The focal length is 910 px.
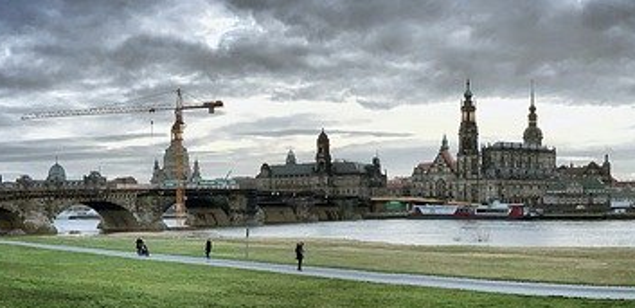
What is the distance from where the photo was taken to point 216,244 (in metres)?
75.5

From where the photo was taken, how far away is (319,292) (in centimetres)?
3333

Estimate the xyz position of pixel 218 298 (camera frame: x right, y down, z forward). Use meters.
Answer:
(-3.28, 4.77, 30.41)

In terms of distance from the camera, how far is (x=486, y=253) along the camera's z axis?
6664 centimetres

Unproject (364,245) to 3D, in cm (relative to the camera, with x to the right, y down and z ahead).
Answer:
(397, 776, 7743)

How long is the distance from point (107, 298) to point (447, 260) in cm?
2986

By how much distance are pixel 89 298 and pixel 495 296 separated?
13674mm

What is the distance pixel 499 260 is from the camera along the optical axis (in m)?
54.5

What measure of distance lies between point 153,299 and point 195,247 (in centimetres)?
3870

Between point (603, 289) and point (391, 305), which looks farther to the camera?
point (603, 289)

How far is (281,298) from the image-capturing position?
31.5 m

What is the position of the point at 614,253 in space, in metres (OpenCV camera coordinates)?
(22.20, 7.39, 68.12)

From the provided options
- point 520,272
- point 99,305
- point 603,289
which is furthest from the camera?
point 520,272

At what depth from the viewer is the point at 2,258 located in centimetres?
4486

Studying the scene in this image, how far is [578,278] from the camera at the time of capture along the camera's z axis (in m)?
40.6

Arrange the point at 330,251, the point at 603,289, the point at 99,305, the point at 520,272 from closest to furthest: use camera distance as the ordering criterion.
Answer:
the point at 99,305, the point at 603,289, the point at 520,272, the point at 330,251

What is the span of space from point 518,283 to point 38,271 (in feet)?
64.8

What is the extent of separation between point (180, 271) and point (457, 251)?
113 ft

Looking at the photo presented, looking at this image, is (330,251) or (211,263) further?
(330,251)

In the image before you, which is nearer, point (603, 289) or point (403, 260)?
point (603, 289)

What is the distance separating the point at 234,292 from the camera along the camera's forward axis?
3242 cm

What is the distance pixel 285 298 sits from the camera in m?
31.6

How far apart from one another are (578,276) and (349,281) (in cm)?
1160
